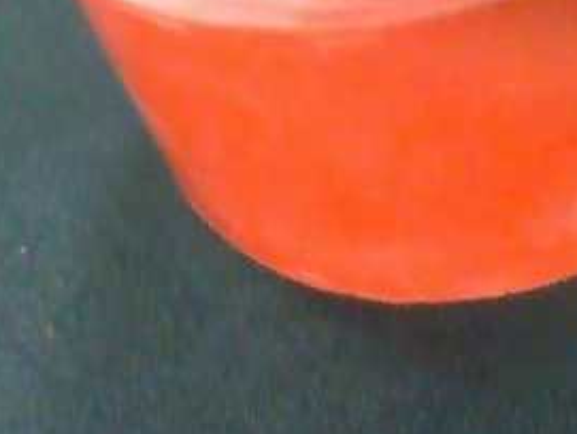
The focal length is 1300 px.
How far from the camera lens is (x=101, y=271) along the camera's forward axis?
0.597 feet

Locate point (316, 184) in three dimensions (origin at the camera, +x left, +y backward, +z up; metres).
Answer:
(-0.003, -0.148, 0.004)

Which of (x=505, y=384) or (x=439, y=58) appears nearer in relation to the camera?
(x=439, y=58)

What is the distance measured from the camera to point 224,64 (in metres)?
0.137

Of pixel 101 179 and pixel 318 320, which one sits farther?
pixel 101 179

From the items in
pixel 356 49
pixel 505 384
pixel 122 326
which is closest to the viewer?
pixel 356 49

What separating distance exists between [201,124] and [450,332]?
0.040 meters

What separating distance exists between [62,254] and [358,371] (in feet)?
0.163

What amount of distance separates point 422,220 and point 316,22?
0.106 feet

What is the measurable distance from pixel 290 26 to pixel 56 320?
68 millimetres

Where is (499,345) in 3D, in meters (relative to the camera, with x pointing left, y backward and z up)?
(-0.026, -0.157, -0.016)

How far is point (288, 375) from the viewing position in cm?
16.3

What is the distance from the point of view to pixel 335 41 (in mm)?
127

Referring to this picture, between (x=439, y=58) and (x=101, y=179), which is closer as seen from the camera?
(x=439, y=58)

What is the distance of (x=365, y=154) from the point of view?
141 mm

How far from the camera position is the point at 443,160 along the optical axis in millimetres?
141

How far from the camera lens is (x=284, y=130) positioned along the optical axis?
142 mm

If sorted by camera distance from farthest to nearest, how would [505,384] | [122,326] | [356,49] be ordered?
[122,326] > [505,384] > [356,49]

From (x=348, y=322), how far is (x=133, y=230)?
0.122ft

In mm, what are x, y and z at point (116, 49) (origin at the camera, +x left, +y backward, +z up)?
(20, -155, 20)

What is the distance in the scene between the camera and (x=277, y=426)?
0.158m

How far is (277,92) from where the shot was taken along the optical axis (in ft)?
0.447
